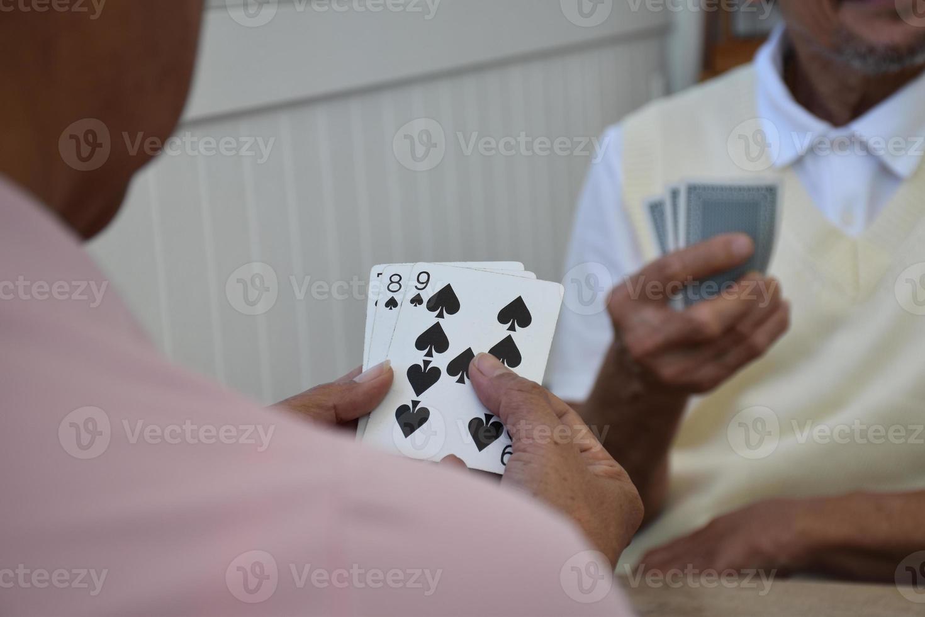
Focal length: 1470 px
The playing card at 447,356 and the spot at 846,51: distance? Reply in plain English.

Somewhere around 388 mm.

1000 mm: is the playing card at 447,356 farther than that from the camera?

No.

Of the spot at 846,51 and the spot at 165,400, which lies nearer to the camera? Reply in plain English.

Closer: the spot at 165,400

From this vantage point, how far off is the spot at 73,34? Reply in plain English.

The spot at 73,34 sits about 411 mm away.

From the camera, how far is the spot at 697,327? Reply in plain English.

Roughly 792 mm from the viewpoint.

